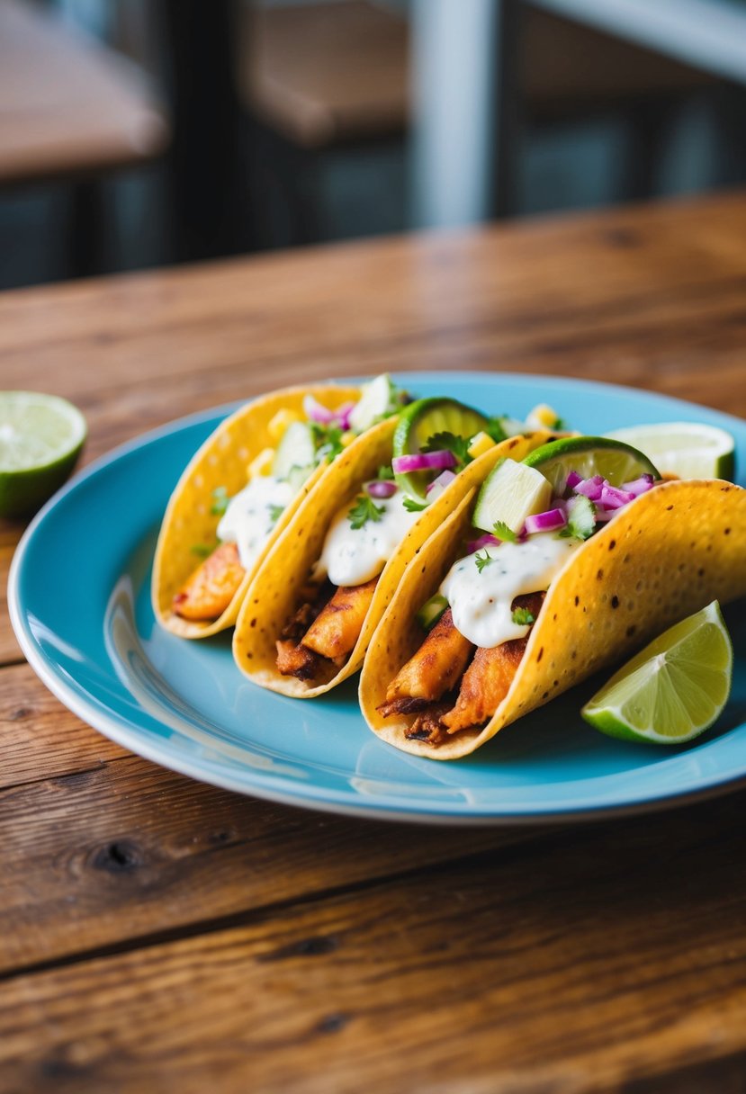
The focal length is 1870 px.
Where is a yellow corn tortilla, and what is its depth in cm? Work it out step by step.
Position in the image: (310, 543)
Opposite edges: (238, 664), (535, 432)
Size in the image = √((535 - 238)² + (664 - 432)²) = 377 px
Physical size ≈ 12.0 cm
Depth = focal length · physical size / size in the image = 1870 · 12.0 / 377 = 59.5 cm
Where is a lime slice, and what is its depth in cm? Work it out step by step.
Position in the image: (669, 684)
Opposite edges: (608, 733), (729, 636)
Size in the image = √((729 - 608)² + (733 - 636)²) = 155 px
Physical size ≈ 4.4 cm
Depth = focal length · physical size / size in the image = 1870 · 4.4 / 155 = 53.1 cm
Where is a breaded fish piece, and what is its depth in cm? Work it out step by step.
Position in the image: (490, 675)
Opposite edges: (455, 732), (541, 593)
Size in the image = √((541 - 455)² + (732 - 593)²) = 163 px
Physical size ≈ 4.8 cm
Depth = focal length · physical size / size in the image = 1870 · 4.8 / 163 = 55.1 cm
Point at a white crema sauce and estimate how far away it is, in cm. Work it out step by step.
Position in the image: (502, 586)
Opposite edges: (454, 624), (572, 536)
Size in the image = √((572 - 454)² + (624 - 536)²) = 147 px
Physical size ≈ 4.4 cm
Depth = focal length · physical size / size in the image = 1870 · 4.4 / 147 = 56.0 cm
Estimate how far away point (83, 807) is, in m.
0.526
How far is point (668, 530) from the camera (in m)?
0.565
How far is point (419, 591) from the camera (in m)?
0.577
